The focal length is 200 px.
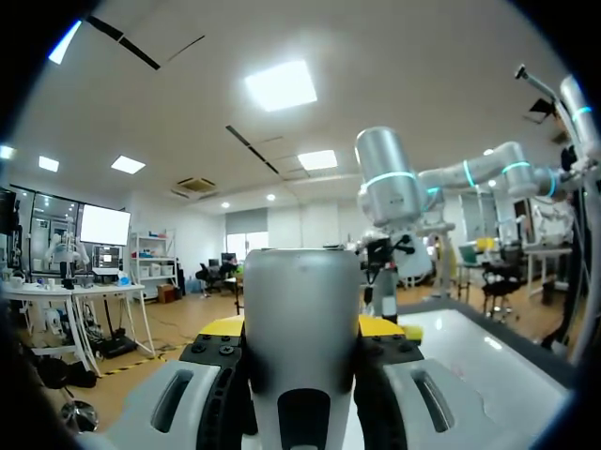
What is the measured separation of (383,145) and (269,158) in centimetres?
319.5

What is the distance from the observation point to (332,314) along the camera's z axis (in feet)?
0.230

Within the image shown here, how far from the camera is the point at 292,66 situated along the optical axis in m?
1.304

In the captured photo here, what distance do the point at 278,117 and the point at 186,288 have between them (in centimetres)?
457.8

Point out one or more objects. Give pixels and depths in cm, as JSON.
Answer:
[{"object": "probe", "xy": [300, 309], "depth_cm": 6.8}]

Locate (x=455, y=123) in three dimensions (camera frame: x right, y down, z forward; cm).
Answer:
(217.7, -157.9, 193.0)

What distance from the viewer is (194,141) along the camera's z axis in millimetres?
2323

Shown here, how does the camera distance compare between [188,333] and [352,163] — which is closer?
[188,333]

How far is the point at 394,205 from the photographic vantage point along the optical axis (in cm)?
29.9

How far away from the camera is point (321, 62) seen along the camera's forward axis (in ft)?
4.410

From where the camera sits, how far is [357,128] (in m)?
2.457

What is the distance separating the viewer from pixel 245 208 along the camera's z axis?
546.6cm

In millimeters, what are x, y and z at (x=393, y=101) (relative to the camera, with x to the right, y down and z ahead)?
(1053, -1555, 1822)

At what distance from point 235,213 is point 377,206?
574.5 cm

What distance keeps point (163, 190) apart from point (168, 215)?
0.723 meters

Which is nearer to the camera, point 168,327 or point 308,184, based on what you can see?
point 168,327

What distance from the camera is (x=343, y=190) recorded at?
15.413ft

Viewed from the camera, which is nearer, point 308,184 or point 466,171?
point 466,171
